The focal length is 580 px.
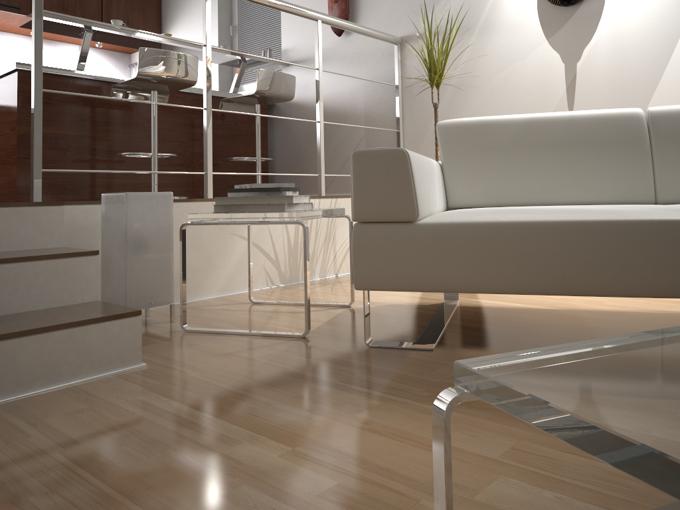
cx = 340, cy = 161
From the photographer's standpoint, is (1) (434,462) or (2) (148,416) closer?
(1) (434,462)

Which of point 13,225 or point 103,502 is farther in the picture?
point 13,225

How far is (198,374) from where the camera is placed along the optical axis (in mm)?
1492

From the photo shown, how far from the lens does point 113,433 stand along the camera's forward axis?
1.12 m

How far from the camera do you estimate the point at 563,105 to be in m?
3.13

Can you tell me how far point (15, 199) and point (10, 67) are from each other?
0.75 metres

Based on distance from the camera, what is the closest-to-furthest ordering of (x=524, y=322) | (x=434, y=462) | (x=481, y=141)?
(x=434, y=462) → (x=524, y=322) → (x=481, y=141)

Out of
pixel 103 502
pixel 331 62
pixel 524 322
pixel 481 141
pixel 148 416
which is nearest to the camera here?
pixel 103 502

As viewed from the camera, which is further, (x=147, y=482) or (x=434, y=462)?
(x=147, y=482)

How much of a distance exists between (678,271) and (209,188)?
6.32 feet

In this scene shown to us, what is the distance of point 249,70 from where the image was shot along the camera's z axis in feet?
16.9

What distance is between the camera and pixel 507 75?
11.0 ft

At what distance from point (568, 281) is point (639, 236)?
0.65ft

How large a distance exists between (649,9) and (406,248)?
2114 millimetres

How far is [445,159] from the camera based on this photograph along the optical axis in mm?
2164

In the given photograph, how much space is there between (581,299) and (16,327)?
2036mm

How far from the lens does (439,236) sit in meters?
1.53

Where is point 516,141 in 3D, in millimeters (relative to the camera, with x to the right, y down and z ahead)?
(640, -73, 2104)

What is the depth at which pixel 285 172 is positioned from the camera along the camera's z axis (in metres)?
4.59

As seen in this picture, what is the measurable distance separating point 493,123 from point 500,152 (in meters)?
0.12

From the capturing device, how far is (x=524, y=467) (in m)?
0.95

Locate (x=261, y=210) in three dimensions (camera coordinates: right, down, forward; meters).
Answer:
(-0.27, 0.16, 1.99)

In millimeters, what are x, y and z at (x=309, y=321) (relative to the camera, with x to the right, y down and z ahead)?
(-97, 512, 1863)
